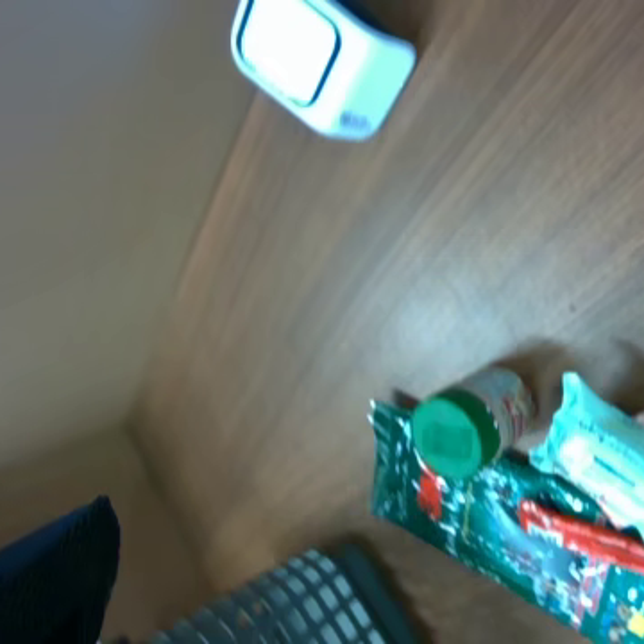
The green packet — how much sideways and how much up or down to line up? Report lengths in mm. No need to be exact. 170 mm to the right, 314 mm down
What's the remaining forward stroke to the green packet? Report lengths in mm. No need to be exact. 242 mm
